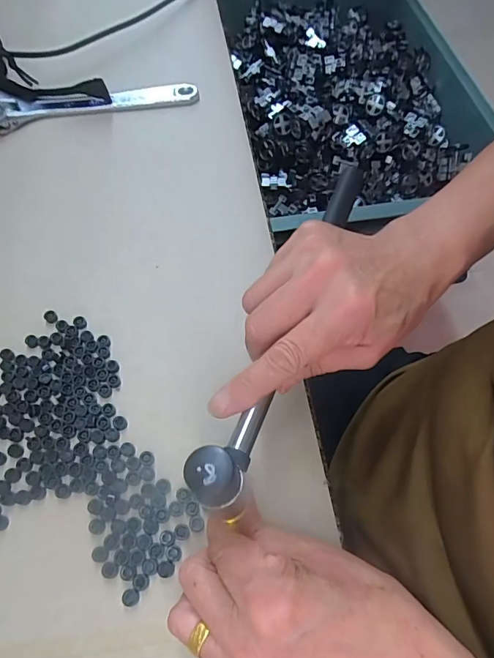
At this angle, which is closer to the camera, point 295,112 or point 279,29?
point 295,112

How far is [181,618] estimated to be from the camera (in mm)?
188

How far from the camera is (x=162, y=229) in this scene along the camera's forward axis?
1.230ft

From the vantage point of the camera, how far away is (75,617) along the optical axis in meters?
0.215

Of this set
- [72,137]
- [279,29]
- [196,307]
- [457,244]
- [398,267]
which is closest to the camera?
[398,267]

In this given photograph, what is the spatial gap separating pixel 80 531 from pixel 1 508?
5.4 centimetres

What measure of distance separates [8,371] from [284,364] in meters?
0.209

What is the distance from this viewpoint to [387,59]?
0.668 m

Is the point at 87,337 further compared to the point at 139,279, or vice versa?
the point at 139,279

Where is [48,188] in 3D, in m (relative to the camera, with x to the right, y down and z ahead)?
(-0.188, -0.130, 0.407)

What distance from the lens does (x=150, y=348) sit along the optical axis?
0.310 meters

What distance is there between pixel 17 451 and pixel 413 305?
26.1cm

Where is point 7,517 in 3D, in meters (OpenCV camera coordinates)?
(-0.149, 0.117, 0.243)

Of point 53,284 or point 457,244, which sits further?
point 53,284

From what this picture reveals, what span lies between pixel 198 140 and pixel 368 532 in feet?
1.259

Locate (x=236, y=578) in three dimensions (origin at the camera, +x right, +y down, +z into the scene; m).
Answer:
(-0.005, 0.114, 0.179)

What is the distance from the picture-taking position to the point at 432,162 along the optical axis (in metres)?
0.586

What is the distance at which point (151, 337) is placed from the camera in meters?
0.314

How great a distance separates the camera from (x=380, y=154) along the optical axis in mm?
581

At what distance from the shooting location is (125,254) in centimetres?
36.1

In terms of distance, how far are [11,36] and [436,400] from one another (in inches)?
28.20

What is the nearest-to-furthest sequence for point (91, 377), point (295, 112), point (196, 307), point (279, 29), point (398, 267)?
point (398, 267) → point (91, 377) → point (196, 307) → point (295, 112) → point (279, 29)

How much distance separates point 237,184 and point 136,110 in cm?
14.8
